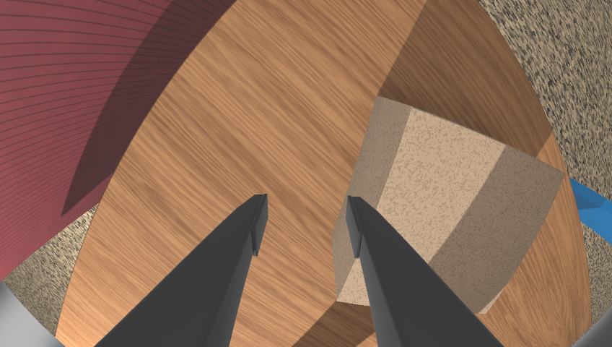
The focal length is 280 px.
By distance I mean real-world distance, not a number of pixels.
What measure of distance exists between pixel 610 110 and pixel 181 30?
8.145 ft

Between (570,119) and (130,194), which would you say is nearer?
(130,194)

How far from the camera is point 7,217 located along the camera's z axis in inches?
14.51

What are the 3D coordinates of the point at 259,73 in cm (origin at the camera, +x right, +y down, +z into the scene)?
(-4.3, -9.1, 23.9)

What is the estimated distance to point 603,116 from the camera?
105.9 centimetres

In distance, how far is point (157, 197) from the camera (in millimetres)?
286

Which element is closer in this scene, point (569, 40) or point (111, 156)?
point (111, 156)

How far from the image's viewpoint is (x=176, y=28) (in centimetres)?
57.7

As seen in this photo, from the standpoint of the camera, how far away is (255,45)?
230mm

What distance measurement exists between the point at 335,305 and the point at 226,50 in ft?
1.055

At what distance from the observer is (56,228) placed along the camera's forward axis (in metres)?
0.680

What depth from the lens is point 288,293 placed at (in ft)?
1.064

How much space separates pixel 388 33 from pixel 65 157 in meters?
0.747

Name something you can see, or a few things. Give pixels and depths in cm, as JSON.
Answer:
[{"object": "box", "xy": [446, 202], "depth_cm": 16.9}]

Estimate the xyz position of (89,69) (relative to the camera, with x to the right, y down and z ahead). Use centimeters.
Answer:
(-42.2, -20.4, 39.7)

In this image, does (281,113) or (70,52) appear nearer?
(281,113)

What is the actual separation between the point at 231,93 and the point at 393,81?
152mm

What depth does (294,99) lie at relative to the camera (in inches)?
9.71
